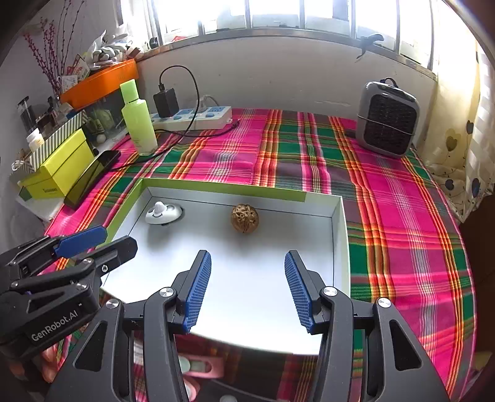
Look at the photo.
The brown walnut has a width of 2.8cm.
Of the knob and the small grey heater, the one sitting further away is the small grey heater.
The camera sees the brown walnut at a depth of 18.4cm.
